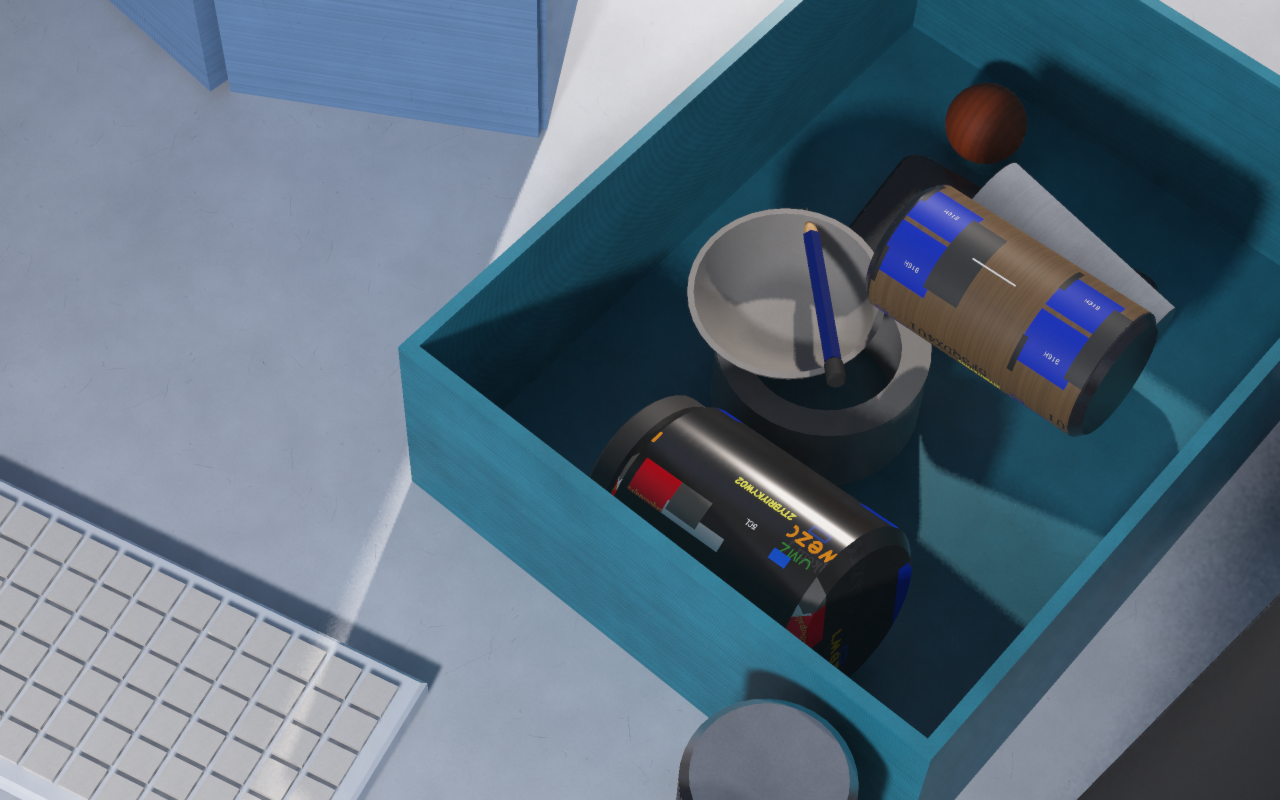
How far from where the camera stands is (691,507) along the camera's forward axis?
1084 mm

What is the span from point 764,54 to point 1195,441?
294mm

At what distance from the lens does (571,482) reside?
3.477 ft

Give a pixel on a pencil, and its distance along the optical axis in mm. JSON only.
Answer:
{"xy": [823, 307], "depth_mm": 1139}

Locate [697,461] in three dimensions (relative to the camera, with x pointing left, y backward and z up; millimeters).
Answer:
(-26, -1094, -28)

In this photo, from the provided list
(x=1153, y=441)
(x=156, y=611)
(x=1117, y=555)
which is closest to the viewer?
(x=1117, y=555)

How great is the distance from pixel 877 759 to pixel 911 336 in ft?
0.793

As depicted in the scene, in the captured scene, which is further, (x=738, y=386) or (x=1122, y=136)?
(x=1122, y=136)

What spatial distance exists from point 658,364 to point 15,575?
0.329 metres

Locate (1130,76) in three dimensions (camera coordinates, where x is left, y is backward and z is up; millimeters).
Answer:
(-252, -1256, 166)

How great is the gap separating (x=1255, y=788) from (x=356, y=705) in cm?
50.9

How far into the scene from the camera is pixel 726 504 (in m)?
1.078

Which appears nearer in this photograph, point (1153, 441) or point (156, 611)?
point (156, 611)

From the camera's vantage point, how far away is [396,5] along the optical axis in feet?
4.054

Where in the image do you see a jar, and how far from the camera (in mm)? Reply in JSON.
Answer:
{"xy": [763, 525], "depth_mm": 1068}

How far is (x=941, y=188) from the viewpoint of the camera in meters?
1.125

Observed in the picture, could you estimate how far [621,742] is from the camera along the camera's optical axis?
3.691 ft

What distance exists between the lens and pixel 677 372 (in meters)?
1.229

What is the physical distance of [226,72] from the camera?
131.4 cm
